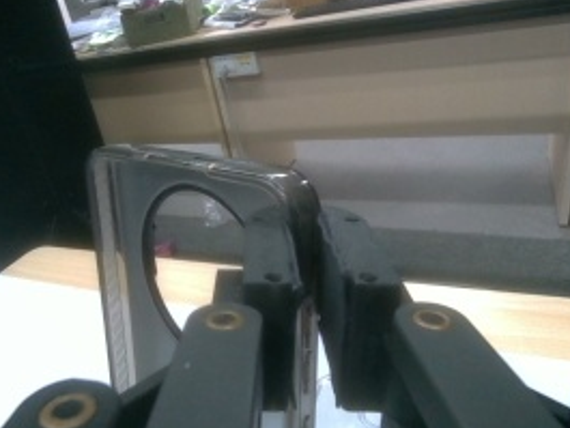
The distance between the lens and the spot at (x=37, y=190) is 1.56 metres.
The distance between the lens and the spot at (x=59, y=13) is 1.28 metres.
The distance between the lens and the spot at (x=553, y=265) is 1.46 metres.
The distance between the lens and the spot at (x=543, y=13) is 1.31 metres.
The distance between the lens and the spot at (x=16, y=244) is 1.53 metres.
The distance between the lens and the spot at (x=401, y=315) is 0.07 metres.
